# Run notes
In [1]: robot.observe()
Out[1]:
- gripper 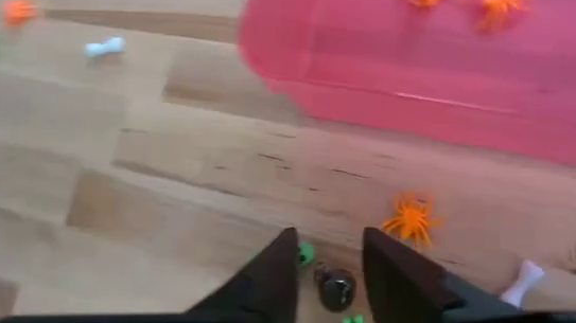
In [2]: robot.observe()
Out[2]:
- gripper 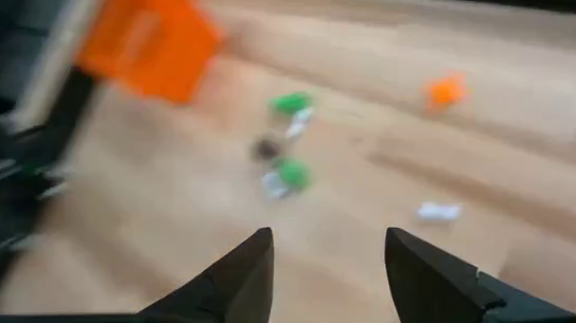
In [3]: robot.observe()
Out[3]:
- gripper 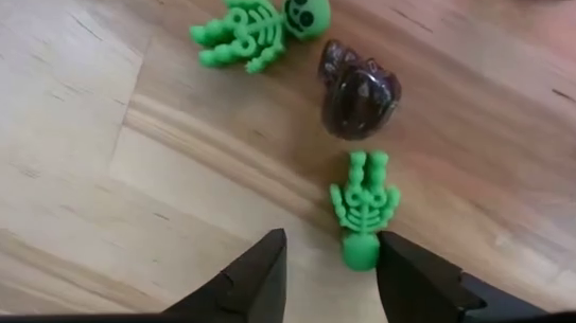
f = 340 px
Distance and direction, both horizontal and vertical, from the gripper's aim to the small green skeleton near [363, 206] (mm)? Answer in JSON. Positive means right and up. {"right_mm": 6, "up_mm": 17}
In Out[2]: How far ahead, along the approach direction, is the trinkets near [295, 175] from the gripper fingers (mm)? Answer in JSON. {"result_mm": 182}
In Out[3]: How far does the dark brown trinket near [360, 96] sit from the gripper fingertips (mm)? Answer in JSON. {"result_mm": 50}
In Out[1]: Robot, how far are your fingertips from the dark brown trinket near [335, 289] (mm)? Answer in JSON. {"result_mm": 71}
